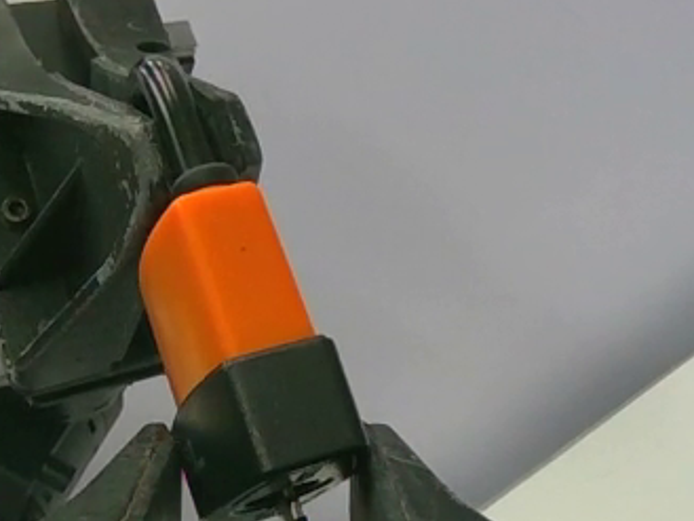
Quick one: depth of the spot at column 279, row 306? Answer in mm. 129 mm
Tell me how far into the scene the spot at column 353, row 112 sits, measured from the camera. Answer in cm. 71.9 cm
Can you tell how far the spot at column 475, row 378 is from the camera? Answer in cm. 82.1 cm
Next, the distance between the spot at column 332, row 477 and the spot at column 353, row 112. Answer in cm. 61.0 cm
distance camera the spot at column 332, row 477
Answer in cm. 12.6 cm
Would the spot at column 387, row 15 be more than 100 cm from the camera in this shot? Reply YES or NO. NO
